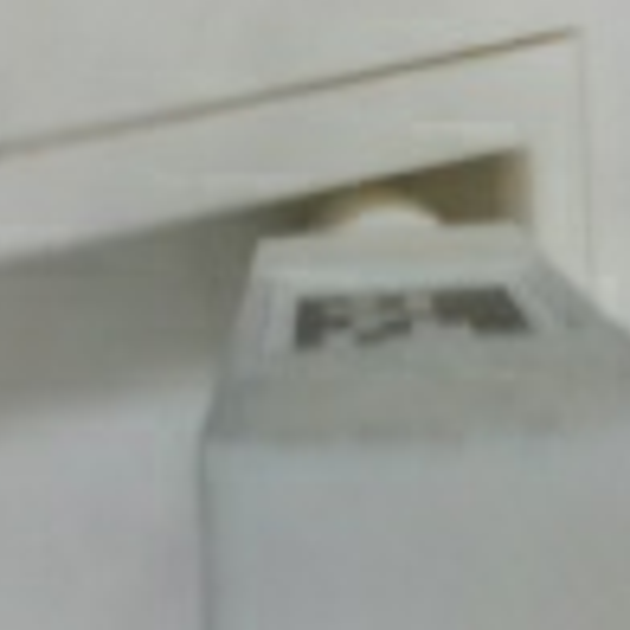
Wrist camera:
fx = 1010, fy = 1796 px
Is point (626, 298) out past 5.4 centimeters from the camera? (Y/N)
Y
